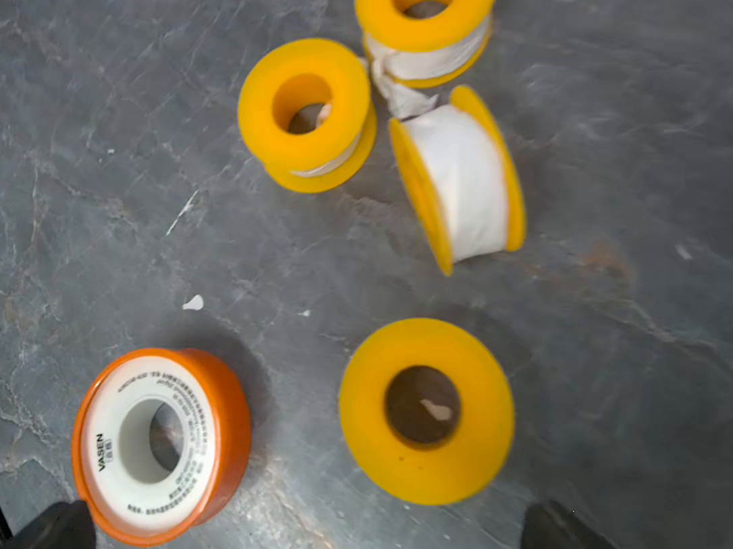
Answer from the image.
Which side of the orange sealing tape spool at (150, 502), left or right in the camera view, faces away from the yellow spool at (447, 471)?
Answer:
left
A person facing toward the camera: which side of the yellow-flanged spool at (442, 198) is the orange sealing tape spool at (150, 502) on for them, left or right?
Answer:
right
If objects in the photo were listed from top to bottom, which of the yellow spool at (447, 471) or the yellow-flanged spool at (442, 198) would come earlier?
Answer:
the yellow-flanged spool
If pixel rows were numbered from the bottom of the photo upward, which of the yellow spool at (447, 471) or the yellow-flanged spool at (442, 198) would sit on a higher-numbered row?
Answer:
the yellow-flanged spool
